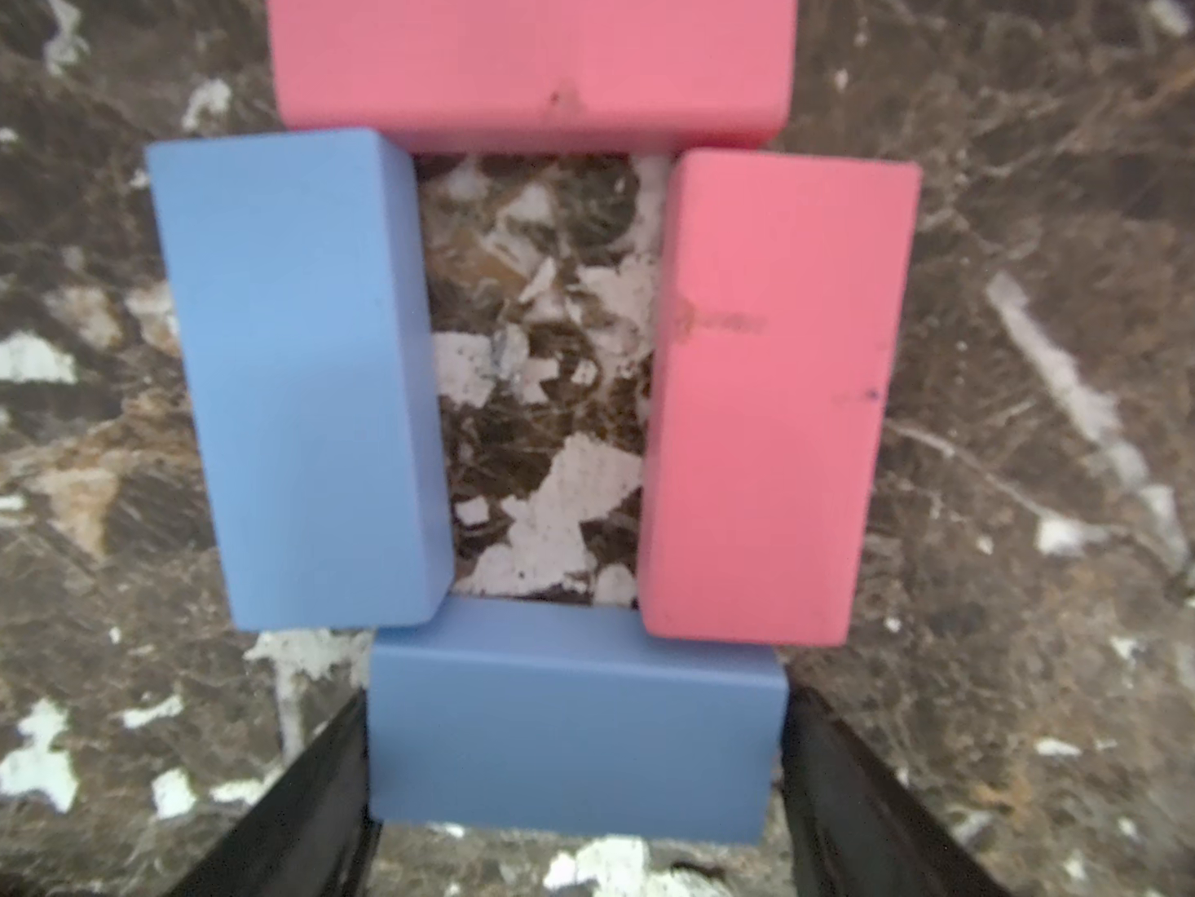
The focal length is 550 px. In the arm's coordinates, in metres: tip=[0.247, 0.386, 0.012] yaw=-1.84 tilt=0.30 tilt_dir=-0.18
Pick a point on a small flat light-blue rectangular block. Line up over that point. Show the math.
Small flat light-blue rectangular block: at (571, 757)
Spot straight below the gripper: (585, 721)
Error right in the picture ≈ -0.001 m
Error up in the picture ≈ 0.006 m (as if seen from straight overhead; perspective puts the point's pixel below the landing spot)
Picture right, in the arm's axes = (cos(yaw), sin(yaw)) = (cos(-1.84), sin(-1.84)) = (-0.266, -0.964)
Picture up, in the arm's axes = (-sin(yaw), cos(yaw)) = (0.964, -0.266)
Move = error right · picture right + error up · picture up = -0.001 · (-0.266, -0.964) + 0.006 · (0.964, -0.266) = (0.006, -0.001) m
Target = tip + move = (0.247, 0.386) + (0.006, -0.001) = (0.253, 0.385) m
Distance to move = √(0.006² + (-0.001)²) = 0.006 m
Lined up before the move (within 0.02 m)? 0.006 < 0.02, so yes
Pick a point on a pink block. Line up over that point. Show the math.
Pink block: at (776, 402)
Spot straight below the gripper: (585, 721)
Error right in the picture ≈ 0.025 m
Error up in the picture ≈ 0.055 m
Picture right, in the arm's axes = (cos(yaw), sin(yaw)) = (cos(-1.84), sin(-1.84)) = (-0.266, -0.964)
Picture up, in the arm's axes = (-sin(yaw), cos(yaw)) = (0.964, -0.266)
Move = error right · picture right + error up · picture up = 0.025 · (-0.266, -0.964) + 0.055 · (0.964, -0.266) = (0.046, -0.039) m
Target = tip + move = (0.247, 0.386) + (0.046, -0.039) = (0.293, 0.347) m
Distance to move = √(0.046² + (-0.039)²) = 0.060 m
Lined up before the move (within 0.02 m)? 0.060 ≥ 0.02, so no
